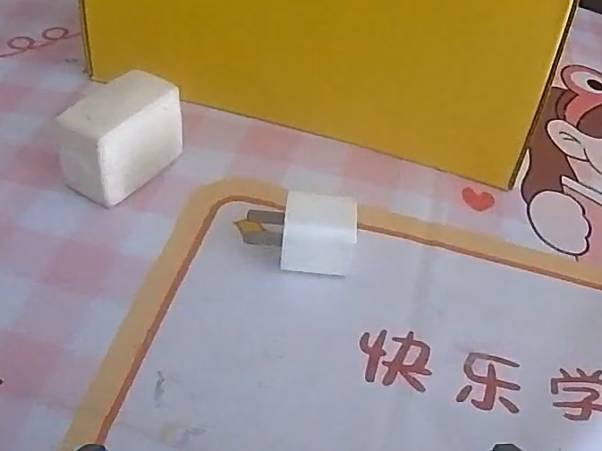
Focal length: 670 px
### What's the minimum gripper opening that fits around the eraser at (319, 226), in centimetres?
2.9 cm.

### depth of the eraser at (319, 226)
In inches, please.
10.2 in.

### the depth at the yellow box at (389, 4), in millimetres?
268 mm.

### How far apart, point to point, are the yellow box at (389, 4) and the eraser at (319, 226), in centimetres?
10.5 cm.

